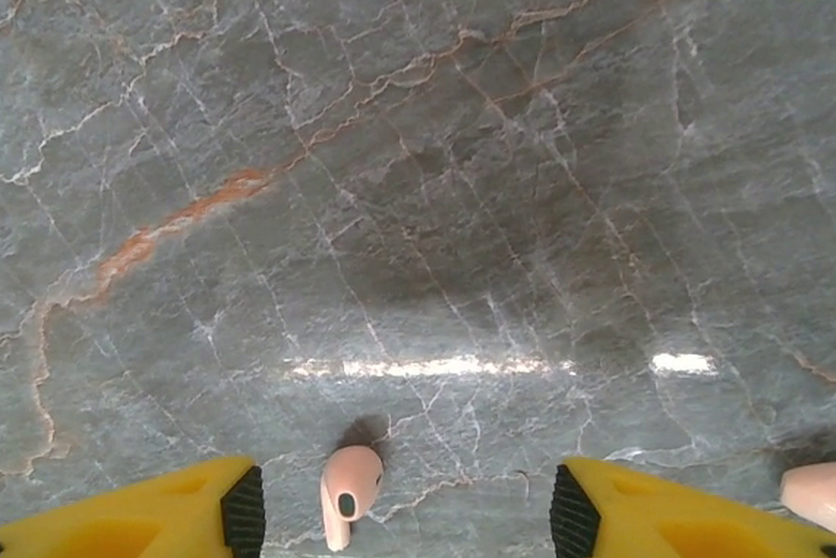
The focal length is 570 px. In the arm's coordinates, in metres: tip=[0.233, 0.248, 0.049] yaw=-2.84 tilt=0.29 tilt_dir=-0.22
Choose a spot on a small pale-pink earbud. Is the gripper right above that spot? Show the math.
Small pale-pink earbud: pixel (352, 476)
Going straight down, the gripper lands at: (447, 381)
Error right in the picture ≈ -0.019 m
Error up in the picture ≈ -0.020 m
Picture right, in the arm's axes = (cos(yaw), sin(yaw)) = (cos(-2.84), sin(-2.84)) = (-0.955, -0.297)
Picture up, in the arm's axes = (-sin(yaw), cos(yaw)) = (0.297, -0.955)
Move = error right × picture right + error up × picture up = -0.019 × (-0.955, -0.297) + (-0.020) × (0.297, -0.955) = (0.012, 0.025) m
Target = tip + move = (0.233, 0.248) + (0.012, 0.025) = (0.245, 0.273) m
Length of the move = √(0.012² + 0.025²) = 0.028 m
Lined up (within 0.02 m)? 0.028 ≥ 0.02, so no
